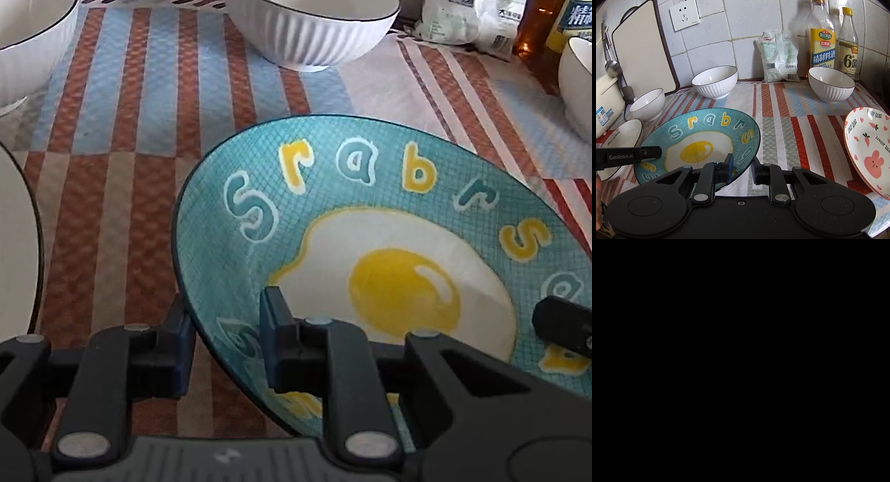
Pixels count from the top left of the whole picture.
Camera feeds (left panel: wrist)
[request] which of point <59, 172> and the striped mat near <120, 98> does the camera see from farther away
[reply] The striped mat near <120, 98>.
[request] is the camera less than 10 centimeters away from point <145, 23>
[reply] No.
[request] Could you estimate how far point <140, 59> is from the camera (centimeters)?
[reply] 28.5 centimeters.
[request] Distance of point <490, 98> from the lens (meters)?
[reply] 0.364 meters.
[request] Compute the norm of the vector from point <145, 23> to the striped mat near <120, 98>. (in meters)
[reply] 0.087 meters.
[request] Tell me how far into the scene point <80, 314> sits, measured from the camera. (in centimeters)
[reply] 18.5 centimeters.
